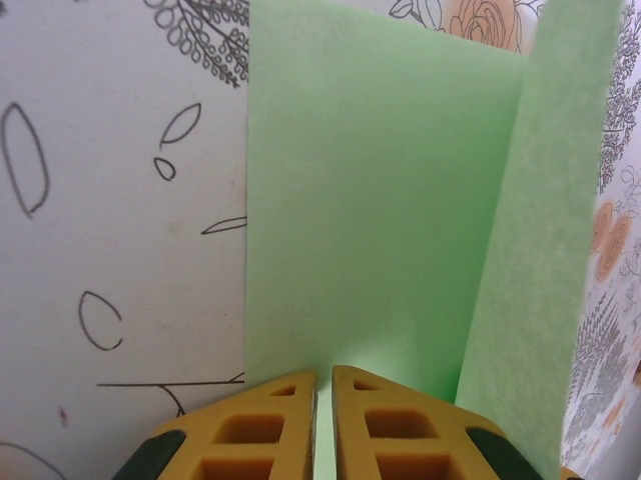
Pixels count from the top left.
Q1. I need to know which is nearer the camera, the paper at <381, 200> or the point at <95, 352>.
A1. The point at <95, 352>.

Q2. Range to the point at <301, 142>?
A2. 2.8 inches.

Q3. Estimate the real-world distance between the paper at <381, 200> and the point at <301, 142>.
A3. 1.0 inches.

